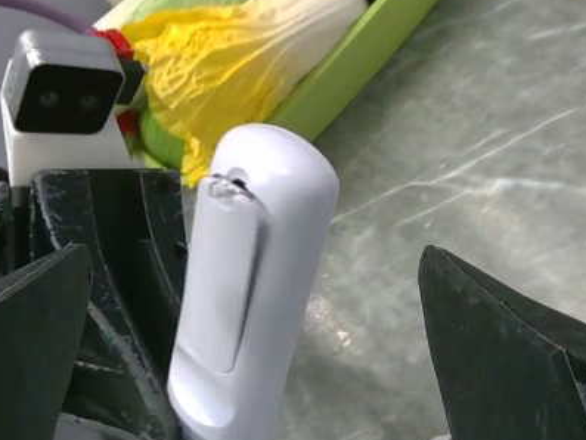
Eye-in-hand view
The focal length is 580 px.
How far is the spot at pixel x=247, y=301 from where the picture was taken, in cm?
17.3 centimetres
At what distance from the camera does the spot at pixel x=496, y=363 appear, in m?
0.099 metres
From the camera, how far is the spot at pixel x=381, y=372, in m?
0.417 metres
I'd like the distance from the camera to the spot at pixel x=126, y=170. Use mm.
263 millimetres
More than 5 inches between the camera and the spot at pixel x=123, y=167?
yep
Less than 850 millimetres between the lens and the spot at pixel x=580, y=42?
yep
